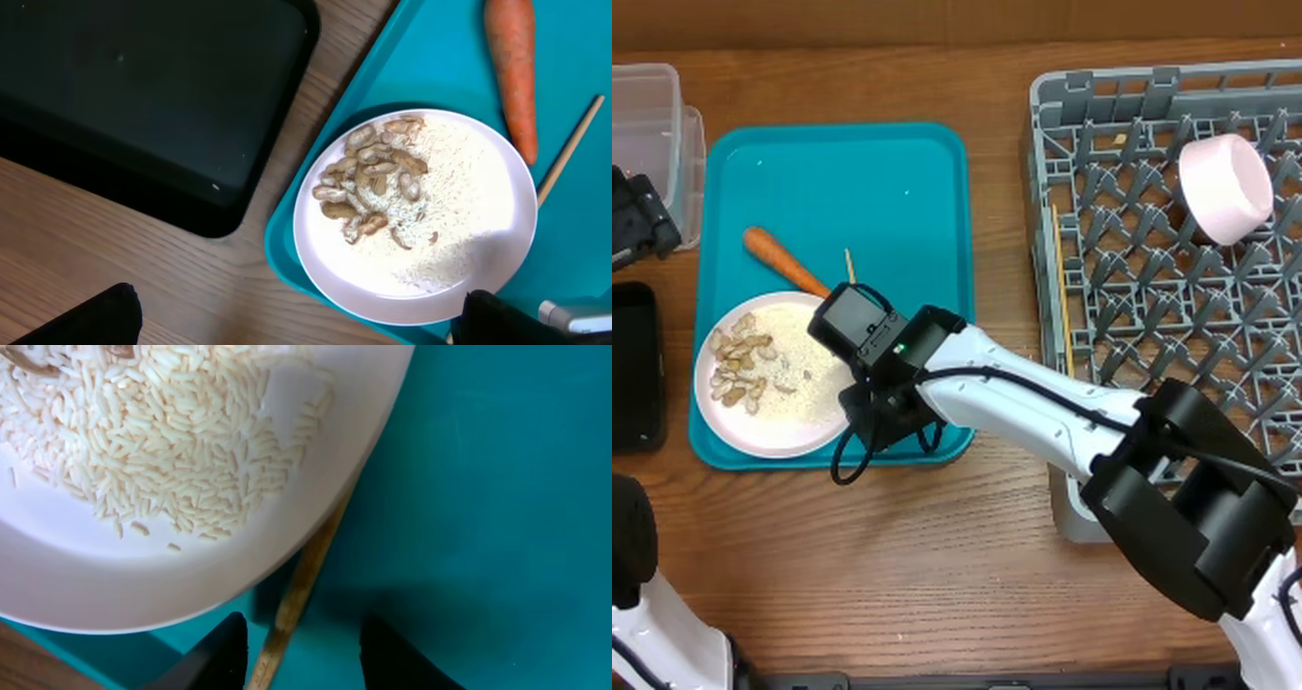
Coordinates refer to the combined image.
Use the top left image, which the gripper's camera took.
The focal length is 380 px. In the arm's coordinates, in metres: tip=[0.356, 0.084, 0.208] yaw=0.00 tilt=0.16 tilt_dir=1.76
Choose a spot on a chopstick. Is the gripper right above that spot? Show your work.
Chopstick: at (571, 144)
Going straight down, the gripper lands at: (308, 130)
Error right in the image ~ 0.200 m
Error up in the image ~ -0.005 m
Image right, in the arm's axes = (cos(yaw), sin(yaw)) = (cos(0.00), sin(0.00)) = (1.000, 0.000)
Image up, in the arm's axes = (-sin(yaw), cos(yaw)) = (0.000, 1.000)
Move = error right * image right + error up * image up = 0.200 * (1.000, 0.000) + (-0.005) * (0.000, 1.000) = (0.200, -0.005) m
Goal = tip + move = (0.356, 0.084) + (0.200, -0.005) = (0.556, 0.079) m
Length of the move = sqrt(0.200**2 + (-0.005)**2) = 0.200 m
Lined up (within 0.02 m)? 0.200 >= 0.02, so no
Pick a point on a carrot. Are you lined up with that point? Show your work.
Carrot: at (512, 62)
Going straight down, the gripper lands at: (308, 130)
Error right in the image ~ 0.134 m
Error up in the image ~ 0.054 m
Image right, in the arm's axes = (cos(yaw), sin(yaw)) = (cos(0.00), sin(0.00)) = (1.000, 0.000)
Image up, in the arm's axes = (-sin(yaw), cos(yaw)) = (0.000, 1.000)
Move = error right * image right + error up * image up = 0.134 * (1.000, 0.000) + 0.054 * (0.000, 1.000) = (0.134, 0.054) m
Goal = tip + move = (0.356, 0.084) + (0.134, 0.054) = (0.490, 0.138) m
Length of the move = sqrt(0.134**2 + 0.054**2) = 0.144 m
Lined up (within 0.02 m)? 0.144 >= 0.02, so no
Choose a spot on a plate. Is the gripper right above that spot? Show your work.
Plate: at (418, 211)
Going straight down, the gripper lands at: (308, 130)
Error right in the image ~ 0.086 m
Error up in the image ~ -0.058 m
Image right, in the arm's axes = (cos(yaw), sin(yaw)) = (cos(0.00), sin(0.00)) = (1.000, 0.000)
Image up, in the arm's axes = (-sin(yaw), cos(yaw)) = (0.000, 1.000)
Move = error right * image right + error up * image up = 0.086 * (1.000, 0.000) + (-0.058) * (0.000, 1.000) = (0.086, -0.058) m
Goal = tip + move = (0.356, 0.084) + (0.086, -0.058) = (0.442, 0.026) m
Length of the move = sqrt(0.086**2 + (-0.058)**2) = 0.104 m
Lined up (within 0.02 m)? 0.104 >= 0.02, so no
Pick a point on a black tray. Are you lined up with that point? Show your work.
Black tray: at (126, 75)
Going straight down, the gripper lands at: (308, 130)
Error right in the image ~ -0.138 m
Error up in the image ~ 0.042 m
Image right, in the arm's axes = (cos(yaw), sin(yaw)) = (cos(0.00), sin(0.00)) = (1.000, 0.000)
Image up, in the arm's axes = (-sin(yaw), cos(yaw)) = (0.000, 1.000)
Move = error right * image right + error up * image up = -0.138 * (1.000, 0.000) + 0.042 * (0.000, 1.000) = (-0.138, 0.042) m
Goal = tip + move = (0.356, 0.084) + (-0.138, 0.042) = (0.218, 0.126) m
Length of the move = sqrt((-0.138)**2 + 0.042**2) = 0.144 m
Lined up (within 0.02 m)? 0.144 >= 0.02, so no
